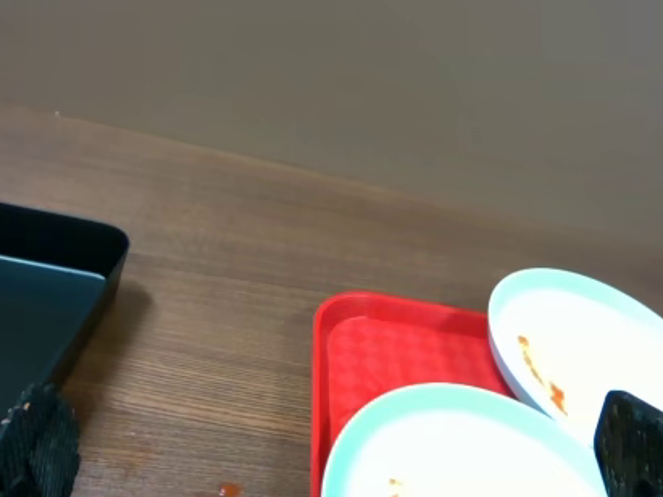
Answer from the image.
Say the depth of the spot at pixel (637, 446). Answer in millimetres. -> 82 mm.
Find the depth of the spot at pixel (494, 39). Answer in millimetres. -> 533 mm.
Along the viewing direction, how far away is the spot at pixel (107, 289)? Answer in millimetres. -> 312 mm.
Guess how far the spot at pixel (539, 179) is from the lens. Answer in millimetres. -> 626 mm.
Say which is more distant from the camera: the spot at pixel (104, 409) or the spot at pixel (447, 247). -> The spot at pixel (447, 247).
For the log: distance between the spot at pixel (539, 179) and the spot at pixel (447, 247)? Answer in millimetres. -> 181 mm.
Camera distance of the spot at pixel (270, 238)? Answer in millimetres. -> 467 mm.
Calculate the distance from the spot at pixel (107, 289) to the spot at pixel (104, 409). Answer in millimetres. -> 69 mm.
